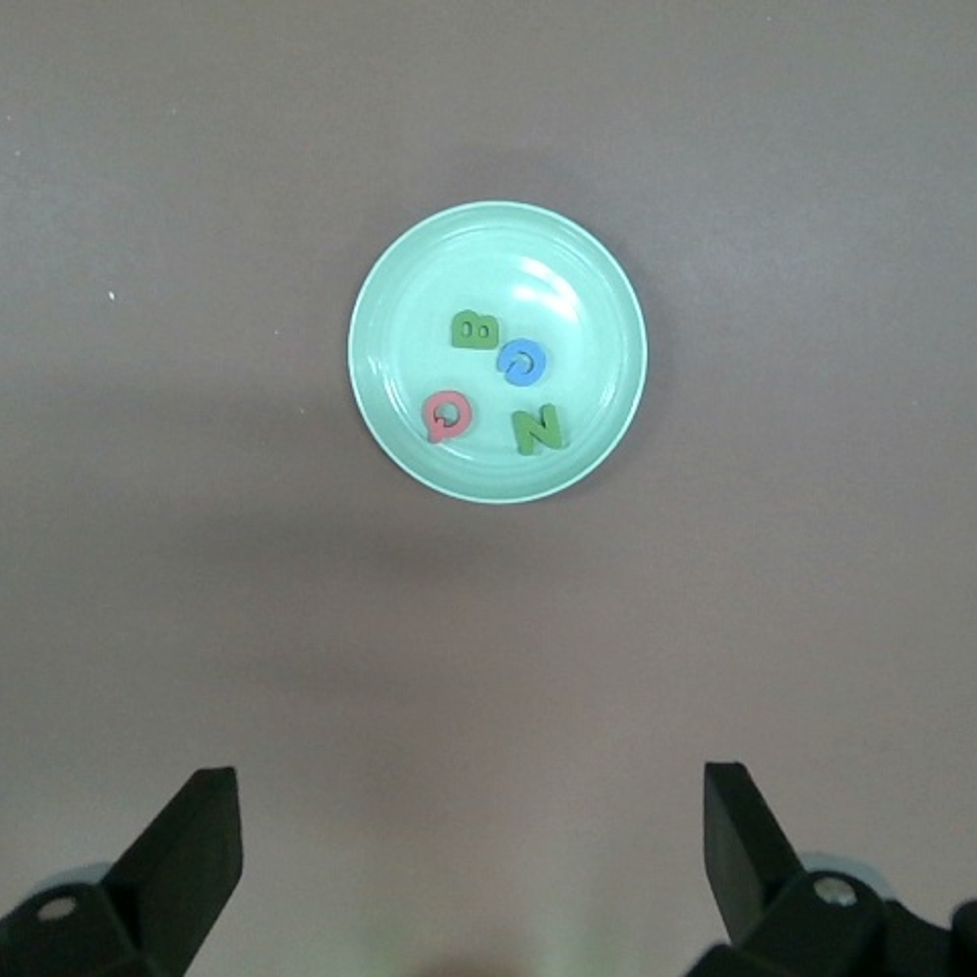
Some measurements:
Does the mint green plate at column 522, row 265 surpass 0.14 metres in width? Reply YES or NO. YES
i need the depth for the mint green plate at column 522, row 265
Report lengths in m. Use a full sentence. Seen from the camera, the mint green plate at column 522, row 265 lies at a depth of 0.527 metres.
